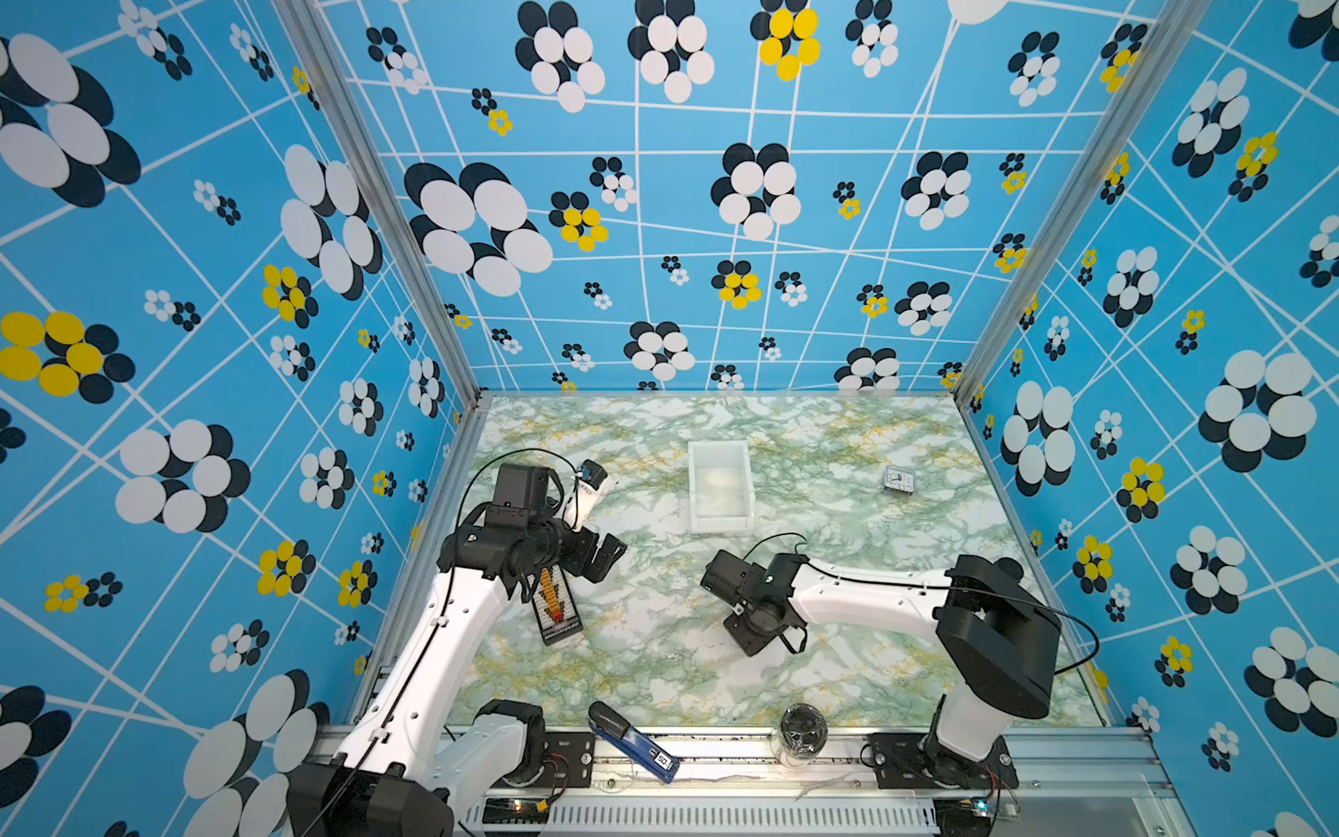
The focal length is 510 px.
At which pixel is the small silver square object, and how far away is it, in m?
(899, 479), 1.042 m
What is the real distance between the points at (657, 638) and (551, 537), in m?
0.328
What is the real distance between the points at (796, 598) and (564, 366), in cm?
82.5
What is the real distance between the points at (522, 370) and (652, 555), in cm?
56.6
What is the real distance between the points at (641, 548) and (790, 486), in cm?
33.3
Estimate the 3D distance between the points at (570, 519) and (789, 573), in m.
0.300
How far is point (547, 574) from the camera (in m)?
0.918
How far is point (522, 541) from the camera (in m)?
0.564
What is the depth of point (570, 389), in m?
1.257
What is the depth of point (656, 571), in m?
0.943
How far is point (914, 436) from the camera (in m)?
1.142
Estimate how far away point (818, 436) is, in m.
1.146
